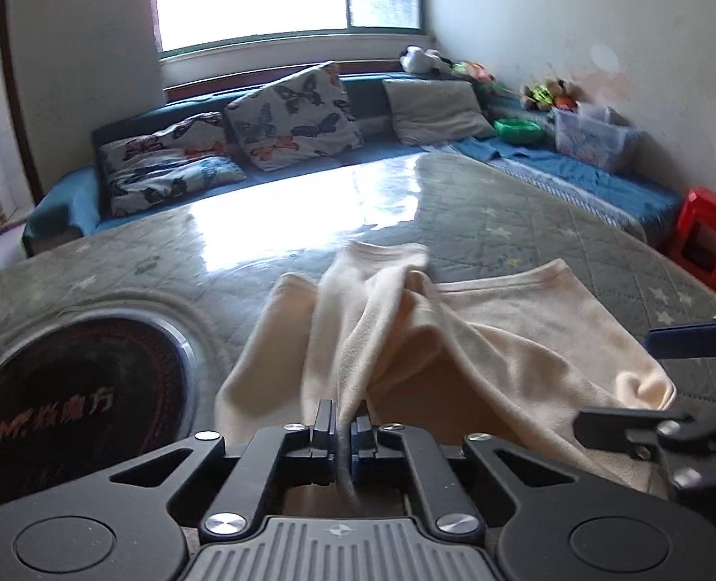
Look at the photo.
From the camera's point of view, which is nearer: the round black inset hob near (x=67, y=403) or pixel (x=242, y=237)? The round black inset hob near (x=67, y=403)
Determine the distance from pixel (x=195, y=135) to the round black inset hob near (x=67, y=403). Roughly is fine. Spell it out. One thousand seven hundred millimetres
Please tell me the depth of pixel (x=88, y=442) as seen from the camera. Roughly is fine. Spell it out. One hundred ninety-eight millimetres
380 millimetres: is pixel (x=61, y=440) farther than that from the camera? Answer yes or no. No
